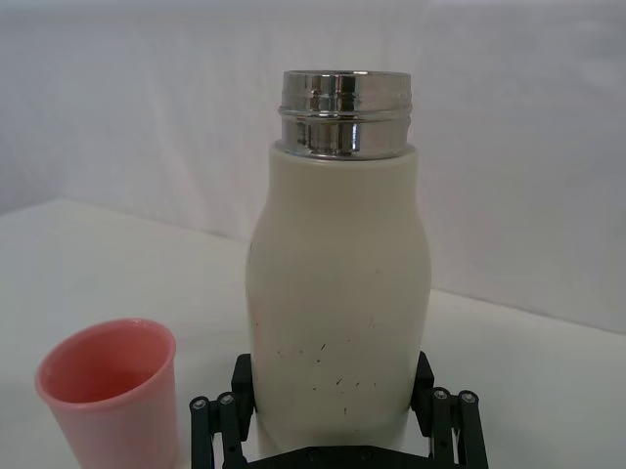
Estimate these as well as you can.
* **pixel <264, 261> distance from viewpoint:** 121 millimeters
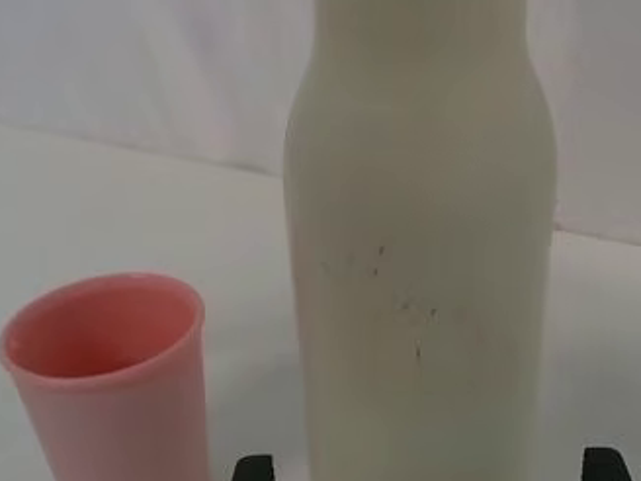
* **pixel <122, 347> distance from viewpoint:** 310 millimeters
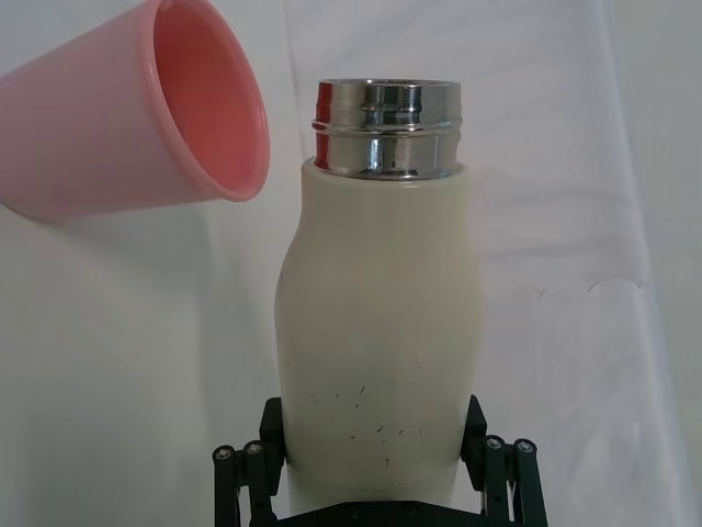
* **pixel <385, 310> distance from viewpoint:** 111 millimeters
